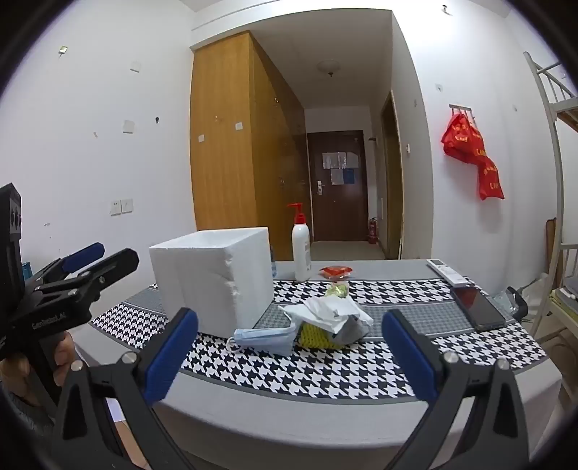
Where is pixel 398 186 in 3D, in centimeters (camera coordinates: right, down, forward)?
(140.6, -76.9, 253.4)

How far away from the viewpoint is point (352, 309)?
297mm

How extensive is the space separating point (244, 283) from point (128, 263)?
225 millimetres

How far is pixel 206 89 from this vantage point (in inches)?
57.78

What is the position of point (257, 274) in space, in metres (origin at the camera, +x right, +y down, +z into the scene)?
(-0.058, 0.051, 0.400)

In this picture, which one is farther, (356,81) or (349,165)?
(349,165)

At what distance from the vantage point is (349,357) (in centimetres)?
28.2

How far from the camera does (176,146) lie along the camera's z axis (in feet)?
4.864

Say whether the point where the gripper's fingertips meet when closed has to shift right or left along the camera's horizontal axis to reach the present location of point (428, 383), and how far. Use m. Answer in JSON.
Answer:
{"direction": "right", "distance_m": 0.050}

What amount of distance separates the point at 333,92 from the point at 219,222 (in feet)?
9.165

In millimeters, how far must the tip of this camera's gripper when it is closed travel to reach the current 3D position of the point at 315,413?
166

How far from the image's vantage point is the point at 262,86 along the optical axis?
5.404 feet

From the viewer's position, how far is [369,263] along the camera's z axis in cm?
65.4

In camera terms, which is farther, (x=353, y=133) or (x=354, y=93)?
(x=353, y=133)

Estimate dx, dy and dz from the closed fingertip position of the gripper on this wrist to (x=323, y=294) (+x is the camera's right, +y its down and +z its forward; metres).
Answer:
(0.077, 0.073, 0.365)

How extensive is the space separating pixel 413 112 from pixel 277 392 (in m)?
1.901

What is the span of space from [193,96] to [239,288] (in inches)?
78.41

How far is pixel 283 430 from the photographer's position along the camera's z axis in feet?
0.574

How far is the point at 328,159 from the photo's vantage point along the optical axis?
375.9 centimetres

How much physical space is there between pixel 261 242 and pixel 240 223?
1339mm

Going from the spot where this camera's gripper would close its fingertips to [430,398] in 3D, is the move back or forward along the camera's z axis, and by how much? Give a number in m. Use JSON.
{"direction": "back", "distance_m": 0.075}

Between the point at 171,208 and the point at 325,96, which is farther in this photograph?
the point at 325,96

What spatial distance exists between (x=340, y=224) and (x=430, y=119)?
296.0 cm

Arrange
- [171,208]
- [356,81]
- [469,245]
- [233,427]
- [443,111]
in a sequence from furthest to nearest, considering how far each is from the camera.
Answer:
1. [356,81]
2. [171,208]
3. [469,245]
4. [443,111]
5. [233,427]

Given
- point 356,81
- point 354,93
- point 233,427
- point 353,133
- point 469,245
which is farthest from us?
point 353,133

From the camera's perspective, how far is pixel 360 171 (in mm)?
3669

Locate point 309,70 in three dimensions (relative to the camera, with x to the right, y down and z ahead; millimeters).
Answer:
(255, -2228, 2156)
